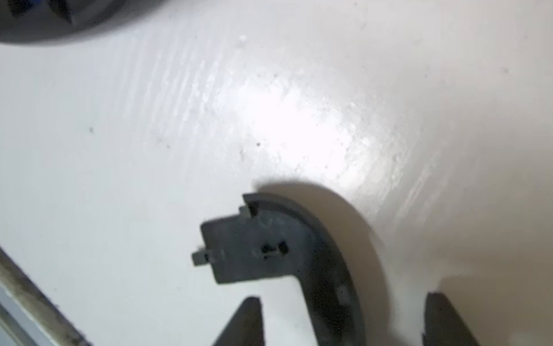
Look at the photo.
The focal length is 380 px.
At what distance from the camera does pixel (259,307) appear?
Somewhere near 9.9 centimetres.
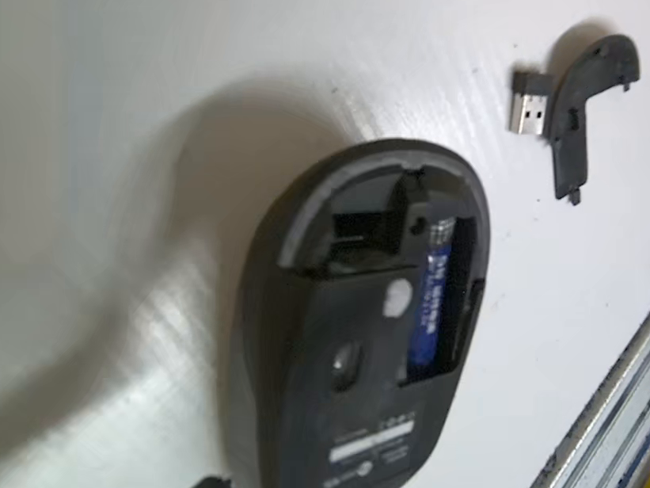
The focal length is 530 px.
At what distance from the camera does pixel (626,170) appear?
Somewhere near 20.3 centimetres.
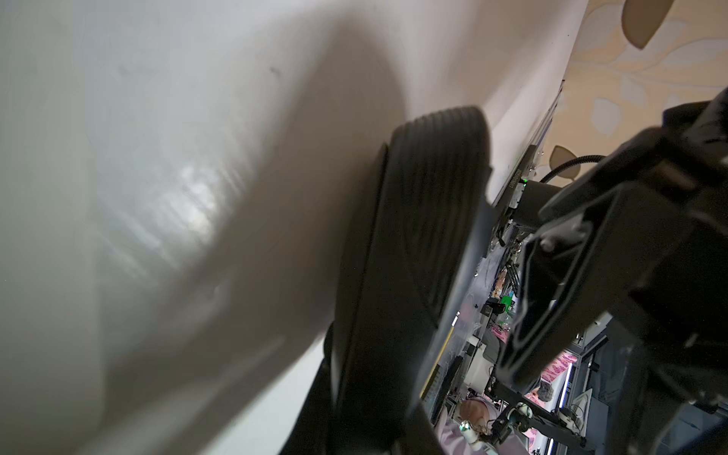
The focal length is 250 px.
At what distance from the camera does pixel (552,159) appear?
Somewhere near 61.0 centimetres.
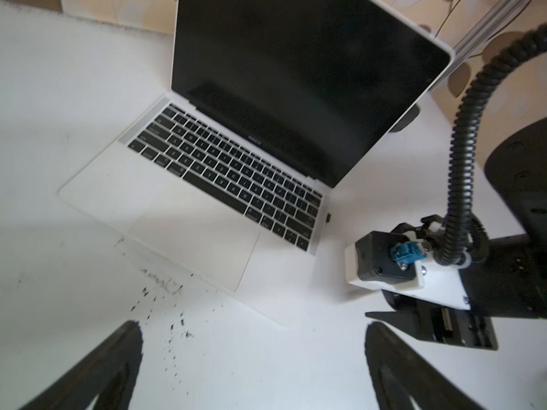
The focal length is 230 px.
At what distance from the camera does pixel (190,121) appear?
Somewhere near 34.6 centimetres.
